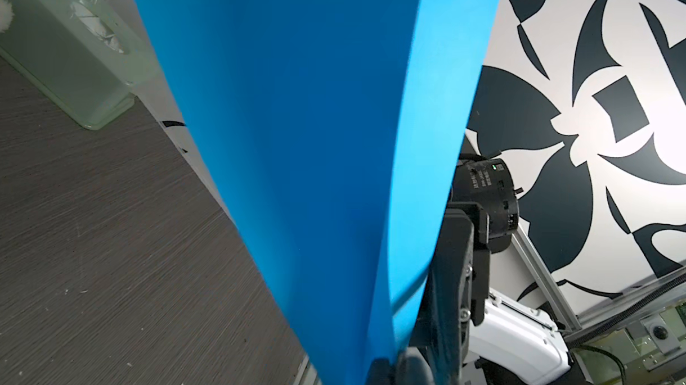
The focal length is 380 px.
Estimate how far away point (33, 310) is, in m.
0.41
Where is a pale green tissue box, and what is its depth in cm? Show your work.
Pixel: (66, 42)
Edges: (34, 83), (105, 0)
Size in pixels = sqrt((105 - 34)^2 + (83 - 0)^2) = 109 px
Physical size ≈ 15.7 cm
Distance from the camera = focal length * physical size / size in pixels = 380 * 15.7 / 109 = 54.7 cm
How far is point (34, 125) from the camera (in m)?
0.51
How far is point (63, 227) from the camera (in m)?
0.47
